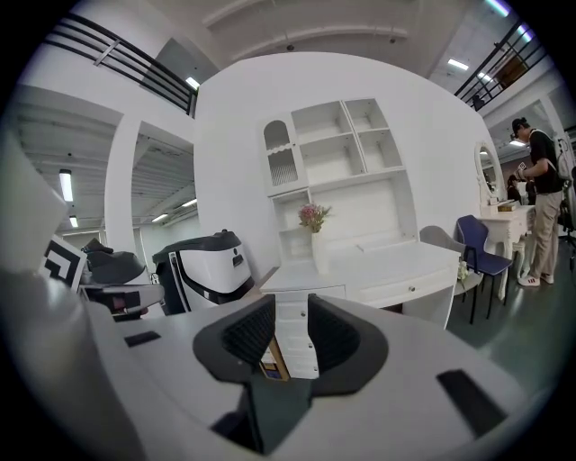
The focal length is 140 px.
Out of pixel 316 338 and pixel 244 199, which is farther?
pixel 244 199

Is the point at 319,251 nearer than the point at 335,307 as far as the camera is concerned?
No

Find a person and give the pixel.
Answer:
[538, 203]

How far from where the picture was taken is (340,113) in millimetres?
868

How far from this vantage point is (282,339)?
0.625m

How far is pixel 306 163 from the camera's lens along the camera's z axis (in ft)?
3.627

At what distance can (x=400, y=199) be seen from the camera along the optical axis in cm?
89.7

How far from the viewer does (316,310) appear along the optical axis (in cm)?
9.1

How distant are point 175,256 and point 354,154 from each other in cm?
143.2

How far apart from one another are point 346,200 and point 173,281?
4.724ft

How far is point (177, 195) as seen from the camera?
2896 millimetres

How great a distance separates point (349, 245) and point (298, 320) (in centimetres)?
74.2

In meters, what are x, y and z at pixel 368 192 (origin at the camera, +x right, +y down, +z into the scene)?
(0.642, -0.310, 1.023)

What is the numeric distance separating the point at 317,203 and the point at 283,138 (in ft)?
1.886

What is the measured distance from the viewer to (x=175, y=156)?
64.59 inches

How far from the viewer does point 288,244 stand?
112.2cm

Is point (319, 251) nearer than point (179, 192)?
Yes

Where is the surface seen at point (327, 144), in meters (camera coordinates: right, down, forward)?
(0.271, -0.640, 0.913)
